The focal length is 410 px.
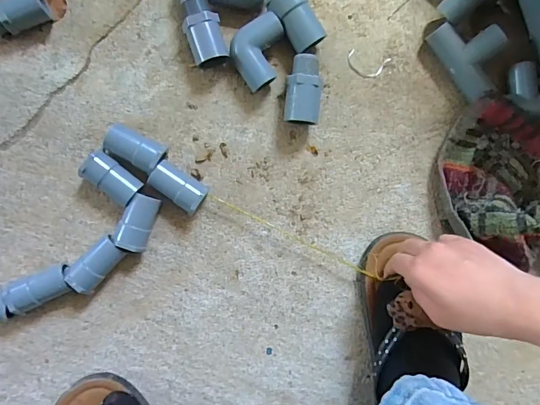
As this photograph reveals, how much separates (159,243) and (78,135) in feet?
0.42

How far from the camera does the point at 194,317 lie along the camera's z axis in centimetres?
41.9

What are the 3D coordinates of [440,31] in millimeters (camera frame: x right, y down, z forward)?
(170, -170, 396)

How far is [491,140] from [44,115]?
451mm

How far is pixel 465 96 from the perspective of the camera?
422 millimetres

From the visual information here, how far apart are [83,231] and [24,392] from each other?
16.5cm

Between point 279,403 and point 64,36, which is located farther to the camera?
point 279,403

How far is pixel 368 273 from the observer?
412mm

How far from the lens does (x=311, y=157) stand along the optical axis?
417mm

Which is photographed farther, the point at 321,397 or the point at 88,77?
the point at 321,397

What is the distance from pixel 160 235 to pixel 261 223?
10.0 cm

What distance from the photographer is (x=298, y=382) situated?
0.43m

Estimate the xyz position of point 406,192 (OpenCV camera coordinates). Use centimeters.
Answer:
(14.6, -1.1, 43.0)

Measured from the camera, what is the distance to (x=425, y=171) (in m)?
0.43

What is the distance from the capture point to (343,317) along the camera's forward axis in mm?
433

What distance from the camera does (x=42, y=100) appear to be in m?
0.39

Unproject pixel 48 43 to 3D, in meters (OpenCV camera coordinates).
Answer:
(-0.211, -0.151, 0.392)

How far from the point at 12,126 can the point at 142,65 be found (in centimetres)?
13.4

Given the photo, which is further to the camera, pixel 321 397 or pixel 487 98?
pixel 321 397

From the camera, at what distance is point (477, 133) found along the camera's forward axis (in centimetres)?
42.3

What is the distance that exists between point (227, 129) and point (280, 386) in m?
0.27
